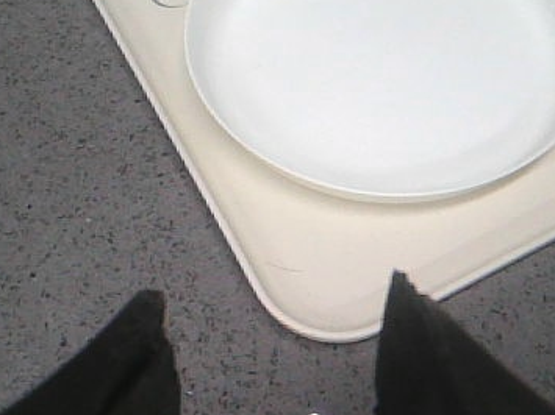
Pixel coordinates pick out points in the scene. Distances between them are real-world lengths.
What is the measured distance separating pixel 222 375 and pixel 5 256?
0.335ft

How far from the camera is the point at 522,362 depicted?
0.28m

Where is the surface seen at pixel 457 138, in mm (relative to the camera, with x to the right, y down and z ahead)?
(77, -30, 328)

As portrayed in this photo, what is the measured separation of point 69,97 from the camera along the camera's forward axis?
0.35 metres

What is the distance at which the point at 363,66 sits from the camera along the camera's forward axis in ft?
1.15

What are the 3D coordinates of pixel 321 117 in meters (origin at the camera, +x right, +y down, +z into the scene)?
(0.019, -0.040, 0.337)

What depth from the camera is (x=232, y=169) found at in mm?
327

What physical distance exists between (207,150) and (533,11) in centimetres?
17.0

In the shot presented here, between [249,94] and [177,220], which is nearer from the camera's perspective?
[177,220]

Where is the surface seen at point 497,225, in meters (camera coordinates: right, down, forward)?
(0.088, 0.007, 0.308)

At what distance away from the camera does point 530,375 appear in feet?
0.91

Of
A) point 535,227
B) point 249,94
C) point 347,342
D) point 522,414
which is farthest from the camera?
point 249,94

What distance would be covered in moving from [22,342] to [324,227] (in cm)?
12.3

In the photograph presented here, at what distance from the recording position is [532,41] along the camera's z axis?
1.159 feet

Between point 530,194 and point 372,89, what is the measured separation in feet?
0.27

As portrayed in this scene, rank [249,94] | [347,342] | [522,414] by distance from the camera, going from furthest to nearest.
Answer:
1. [249,94]
2. [347,342]
3. [522,414]

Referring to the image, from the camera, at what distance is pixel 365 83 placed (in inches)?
13.62

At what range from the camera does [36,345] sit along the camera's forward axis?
0.29 m

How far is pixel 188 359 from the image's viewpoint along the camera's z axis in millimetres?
285

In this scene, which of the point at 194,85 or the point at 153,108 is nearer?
the point at 194,85

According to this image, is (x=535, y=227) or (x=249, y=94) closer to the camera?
(x=535, y=227)

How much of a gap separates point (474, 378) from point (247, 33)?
0.965 feet
